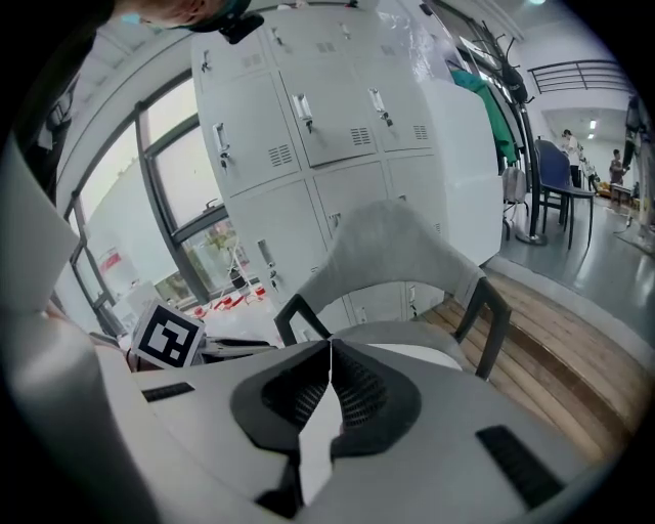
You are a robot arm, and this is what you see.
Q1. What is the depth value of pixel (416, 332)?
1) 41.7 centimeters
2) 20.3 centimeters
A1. 1

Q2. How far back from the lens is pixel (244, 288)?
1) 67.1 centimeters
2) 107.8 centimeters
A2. 2

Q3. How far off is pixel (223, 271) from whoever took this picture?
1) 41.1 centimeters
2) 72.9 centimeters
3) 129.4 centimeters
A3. 3

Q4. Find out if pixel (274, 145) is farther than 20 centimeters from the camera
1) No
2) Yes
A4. 2

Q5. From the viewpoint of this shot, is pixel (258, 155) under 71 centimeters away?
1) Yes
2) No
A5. 1

